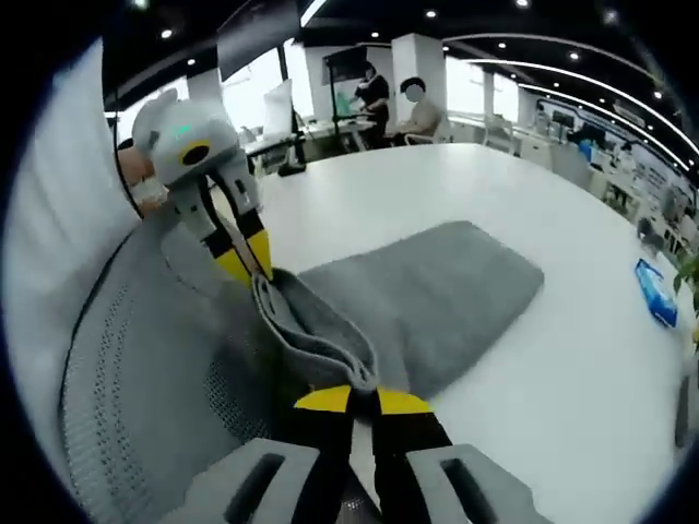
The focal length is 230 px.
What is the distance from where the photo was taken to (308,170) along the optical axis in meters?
0.68

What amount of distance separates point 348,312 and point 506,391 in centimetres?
17.2

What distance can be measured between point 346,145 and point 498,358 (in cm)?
246.1

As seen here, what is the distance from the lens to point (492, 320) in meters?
0.21

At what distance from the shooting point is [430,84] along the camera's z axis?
268.0 centimetres

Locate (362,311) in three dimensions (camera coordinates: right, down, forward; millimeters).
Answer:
(4, 35, 226)

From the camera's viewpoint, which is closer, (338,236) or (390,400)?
(390,400)

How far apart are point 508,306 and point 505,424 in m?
0.13

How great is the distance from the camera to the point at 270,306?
0.599 feet

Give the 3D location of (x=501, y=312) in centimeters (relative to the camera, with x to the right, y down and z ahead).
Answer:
(15.6, 4.0, 21.5)

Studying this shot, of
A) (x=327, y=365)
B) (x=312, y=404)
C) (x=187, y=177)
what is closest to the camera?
(x=312, y=404)

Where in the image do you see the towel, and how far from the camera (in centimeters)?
(437, 295), 24.0 centimeters

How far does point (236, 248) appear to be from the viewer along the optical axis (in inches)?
7.52

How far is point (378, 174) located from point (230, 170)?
48.6 cm

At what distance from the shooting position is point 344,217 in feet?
1.34

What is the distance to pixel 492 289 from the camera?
0.778 feet

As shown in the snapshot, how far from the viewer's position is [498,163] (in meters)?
0.72

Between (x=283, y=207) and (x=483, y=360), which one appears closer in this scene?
(x=483, y=360)
